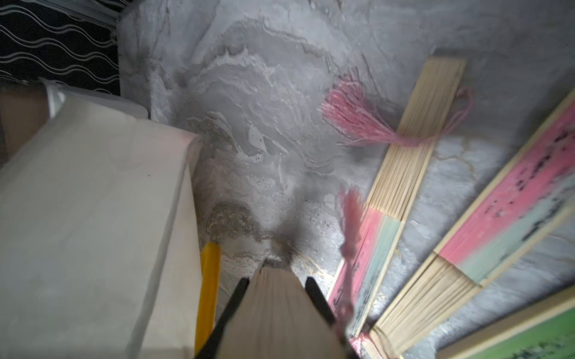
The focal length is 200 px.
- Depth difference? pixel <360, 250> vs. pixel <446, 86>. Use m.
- The additional distance from the camera to pixel <360, 250>, beyond pixel <446, 86>, is 0.042 meters.
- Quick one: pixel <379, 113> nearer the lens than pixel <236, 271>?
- yep
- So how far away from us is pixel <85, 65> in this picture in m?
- In camera coordinates, pixel <85, 65> has a depth of 0.482 meters.
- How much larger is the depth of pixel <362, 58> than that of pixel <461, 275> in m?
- Relative to pixel <461, 275>, pixel <362, 58> is further back by 0.028 meters.
